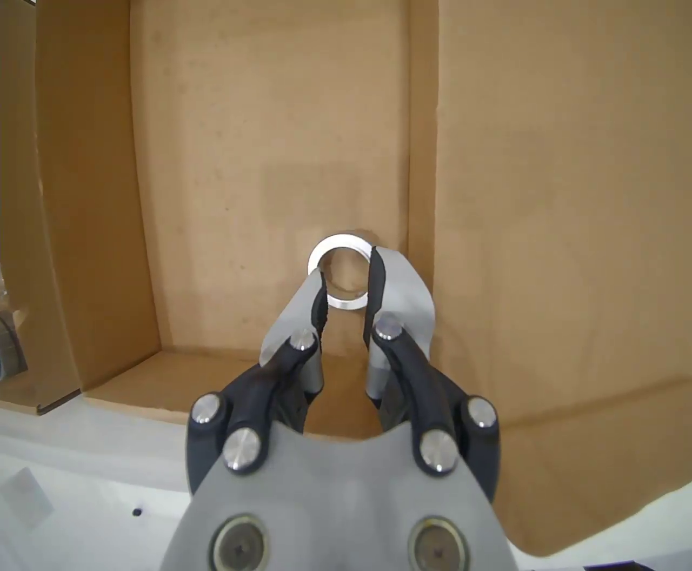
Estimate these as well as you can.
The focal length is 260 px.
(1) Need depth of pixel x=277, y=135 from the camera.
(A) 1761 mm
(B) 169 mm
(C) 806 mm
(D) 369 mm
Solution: B
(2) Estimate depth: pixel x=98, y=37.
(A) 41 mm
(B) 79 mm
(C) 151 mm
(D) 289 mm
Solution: C
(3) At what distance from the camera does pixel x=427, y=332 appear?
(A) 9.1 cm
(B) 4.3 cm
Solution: A
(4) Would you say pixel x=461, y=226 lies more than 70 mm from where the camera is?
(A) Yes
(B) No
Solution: A
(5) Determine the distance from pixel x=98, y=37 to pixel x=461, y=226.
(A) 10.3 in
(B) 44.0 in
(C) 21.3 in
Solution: A
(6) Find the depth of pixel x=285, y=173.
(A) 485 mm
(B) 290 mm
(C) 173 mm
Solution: C
